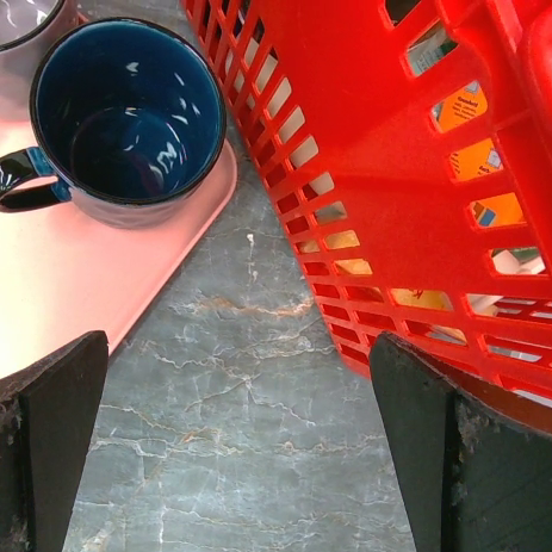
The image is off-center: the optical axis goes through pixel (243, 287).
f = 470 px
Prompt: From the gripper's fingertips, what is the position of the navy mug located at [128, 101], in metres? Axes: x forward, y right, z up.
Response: 0.129, -0.067, 0.129

